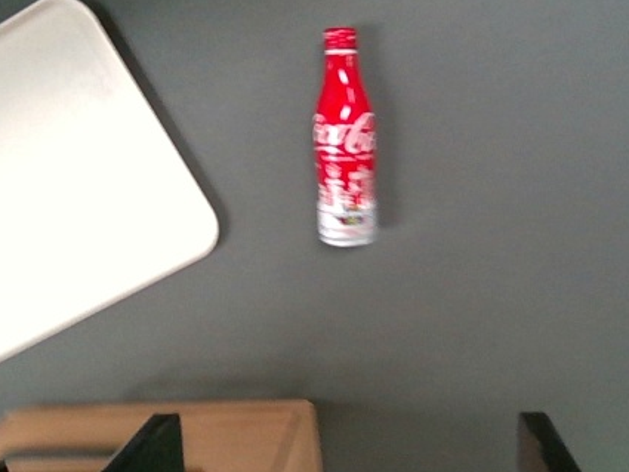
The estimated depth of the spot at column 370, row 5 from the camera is 0.497 m.
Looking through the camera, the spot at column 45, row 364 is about 0.640 m away.
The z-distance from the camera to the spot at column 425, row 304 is 0.564 m.
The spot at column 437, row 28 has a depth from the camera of 0.494 m.
